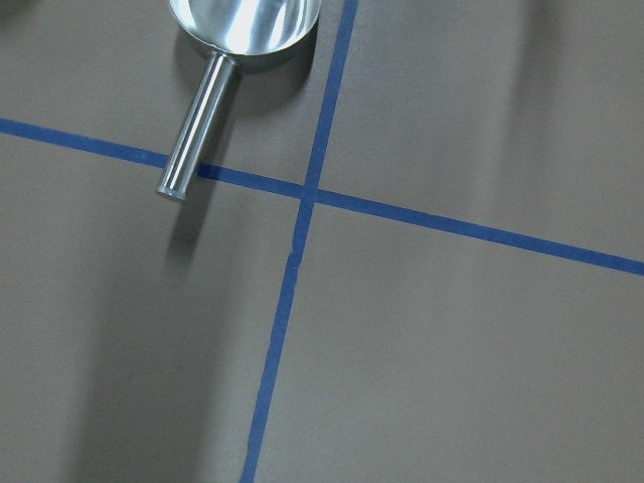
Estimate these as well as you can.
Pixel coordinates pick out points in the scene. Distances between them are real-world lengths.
distance the spot at <495, 427> and the spot at <317, 410>
A rough figure will do.
13 cm.

The spot at <426, 421> is how far from the spot at <383, 18>? A rough figure will do.
29 cm.

Work out how far the spot at <314, 189> is from the spot at <612, 371>. A rough figure will do.
26 cm.

How far is the spot at <553, 167> from where the picture was taken? A rough figure will do.
34 cm.

